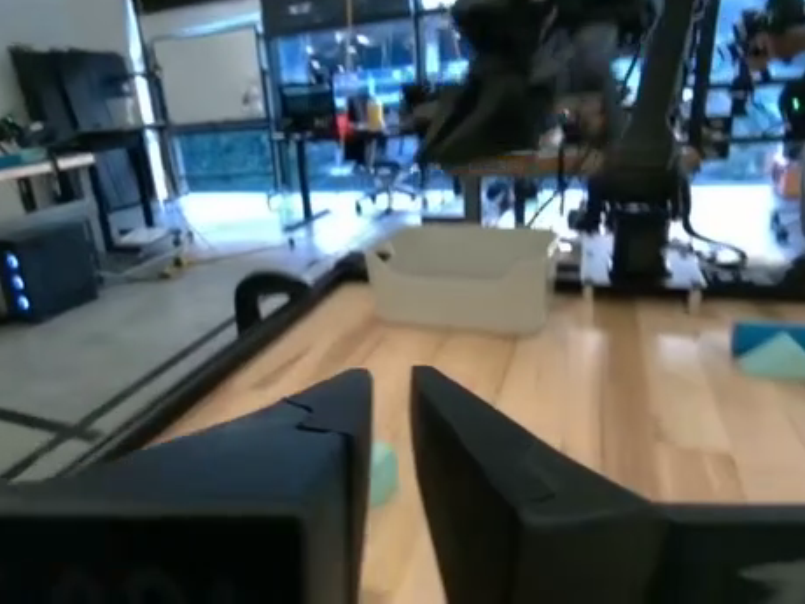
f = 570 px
Operator: how far is the block located at <385, 463> in front of gripper along the direction its pointing
[centimeters] Round it.
Robot: 20 cm
Operator: Tell me whether the hand should shift up or down, as the wrist camera sees it, to point at the block located at <385, 463>.
Robot: Down
